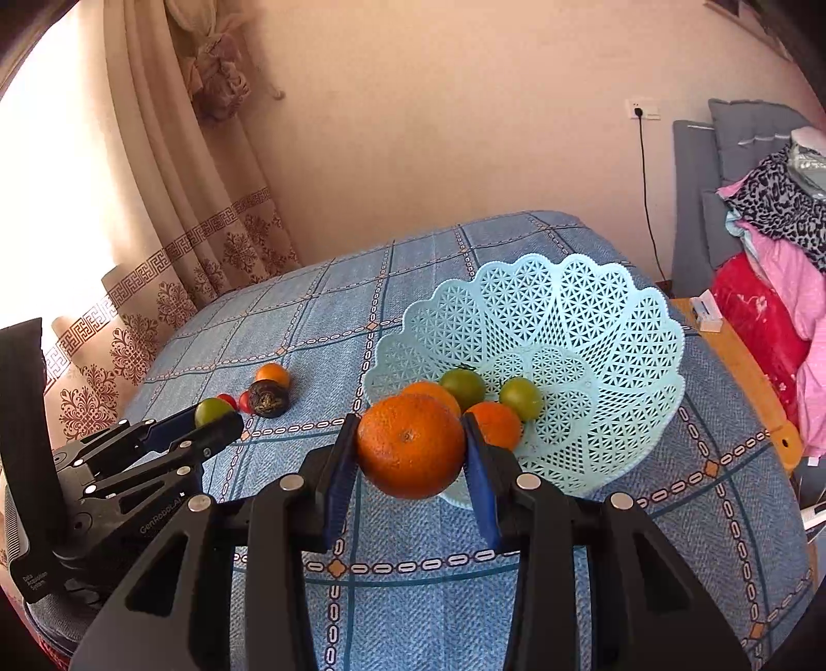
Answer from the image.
(1) Would moving the orange at [408, 438] rightward in the camera view bring it horizontally closer to the dark wrinkled fruit at [268, 397]?
Solution: no
(2) Which side of the frame should the arm head for if it wants to touch the pale blue lattice basket at [600, 343]: right or left?
Solution: right
(3) Would the camera flash's light be stronger by the time it reached the dark wrinkled fruit at [268, 397] than at the orange at [408, 438]?
Solution: no
(4) From the camera's view, to catch the orange at [408, 438] before it topples sideways into the dark wrinkled fruit at [268, 397], put the support on its left or right side?
Solution: left
(5) With +z pointing forward from the camera, does the dark wrinkled fruit at [268, 397] have the greater z coordinate compared with the orange at [408, 438]?
Solution: yes
